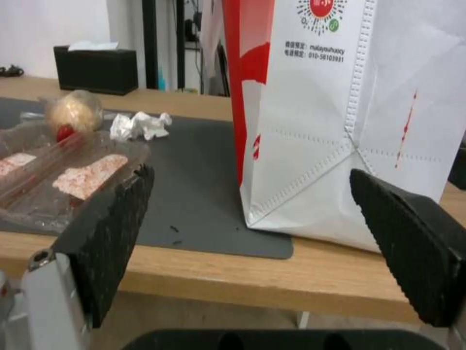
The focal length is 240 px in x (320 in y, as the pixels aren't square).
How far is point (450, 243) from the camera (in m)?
0.070
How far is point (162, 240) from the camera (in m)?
0.272
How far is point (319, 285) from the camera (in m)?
0.247
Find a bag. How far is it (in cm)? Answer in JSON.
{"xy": [345, 85], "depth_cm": 22.6}
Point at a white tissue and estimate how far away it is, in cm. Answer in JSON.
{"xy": [125, 128], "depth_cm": 45.8}
